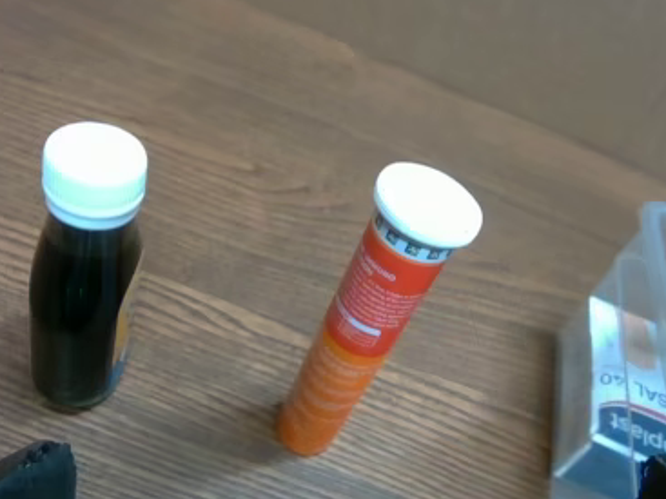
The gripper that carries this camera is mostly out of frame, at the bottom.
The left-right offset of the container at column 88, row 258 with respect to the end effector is 8 cm to the left.
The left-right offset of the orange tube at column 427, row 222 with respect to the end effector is 2 cm to the right.
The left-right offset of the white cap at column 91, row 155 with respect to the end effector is 8 cm to the left.
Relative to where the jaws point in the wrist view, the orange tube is 1 cm up.
